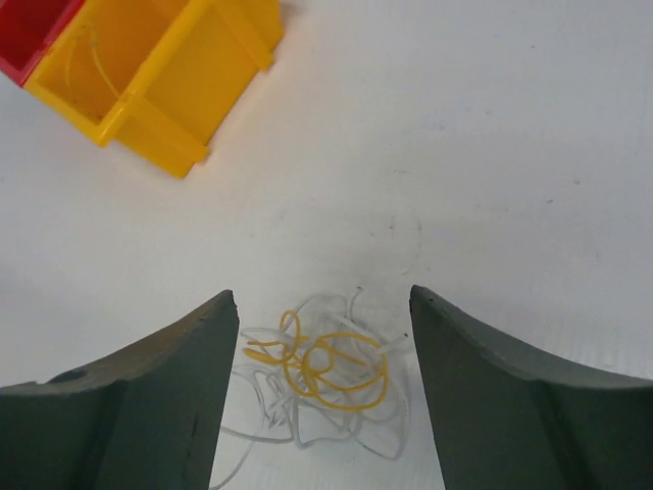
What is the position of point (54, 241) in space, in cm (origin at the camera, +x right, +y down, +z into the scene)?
(-24.6, -0.8, 35.4)

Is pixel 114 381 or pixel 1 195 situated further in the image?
pixel 1 195

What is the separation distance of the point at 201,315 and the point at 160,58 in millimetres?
201

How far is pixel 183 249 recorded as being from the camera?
0.296 m

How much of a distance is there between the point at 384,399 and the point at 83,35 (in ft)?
1.110

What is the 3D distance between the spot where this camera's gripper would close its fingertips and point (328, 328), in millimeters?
94

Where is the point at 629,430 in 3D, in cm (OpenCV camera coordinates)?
(3.6, 2.2, 4.7)

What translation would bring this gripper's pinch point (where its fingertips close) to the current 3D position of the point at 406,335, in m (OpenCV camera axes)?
(0.045, 0.030, 0.072)

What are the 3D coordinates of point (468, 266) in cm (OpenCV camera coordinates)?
(7.8, 0.9, 21.9)

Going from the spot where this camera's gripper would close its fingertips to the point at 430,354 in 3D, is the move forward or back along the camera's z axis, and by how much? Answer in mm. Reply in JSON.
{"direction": "back", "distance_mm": 25}

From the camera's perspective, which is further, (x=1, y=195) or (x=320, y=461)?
(x=1, y=195)

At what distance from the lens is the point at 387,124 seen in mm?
263

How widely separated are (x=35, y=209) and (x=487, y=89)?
0.407 m

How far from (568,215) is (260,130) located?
21.3 centimetres

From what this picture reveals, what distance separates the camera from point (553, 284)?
0.201m

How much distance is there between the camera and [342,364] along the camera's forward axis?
0.230 meters

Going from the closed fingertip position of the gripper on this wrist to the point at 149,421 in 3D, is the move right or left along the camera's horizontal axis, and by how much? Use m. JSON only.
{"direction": "left", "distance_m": 0.033}

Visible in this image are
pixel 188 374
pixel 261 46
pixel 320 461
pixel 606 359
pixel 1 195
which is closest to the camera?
pixel 188 374

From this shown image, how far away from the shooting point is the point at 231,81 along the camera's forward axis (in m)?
0.299

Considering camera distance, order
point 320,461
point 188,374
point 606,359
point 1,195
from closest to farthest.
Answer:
point 188,374 → point 606,359 → point 320,461 → point 1,195

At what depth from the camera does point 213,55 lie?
274mm

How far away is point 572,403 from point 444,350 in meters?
0.058

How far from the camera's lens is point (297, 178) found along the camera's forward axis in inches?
10.90

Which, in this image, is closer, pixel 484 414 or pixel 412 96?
pixel 484 414

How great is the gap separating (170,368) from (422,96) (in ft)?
0.771

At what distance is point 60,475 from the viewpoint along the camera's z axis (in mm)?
56

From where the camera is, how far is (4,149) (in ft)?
1.410
